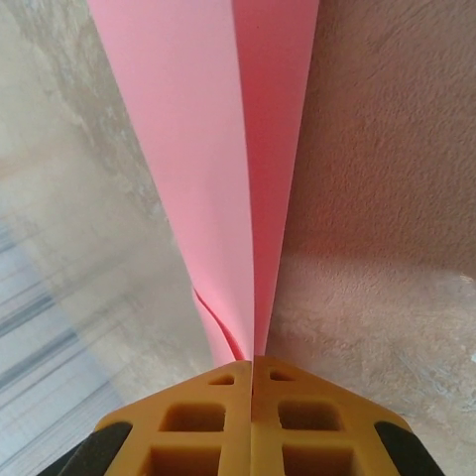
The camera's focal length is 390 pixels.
Report the distance the paper located at column 210, row 71 lies ahead of the fingertips along the gripper's heading. I need it in mm. No need to be exact.
Answer: 33
I need to line up with the paper located at column 210, row 71. How far sideways? I need it in mm. No need to be exact. Positive means right.
Answer: -11
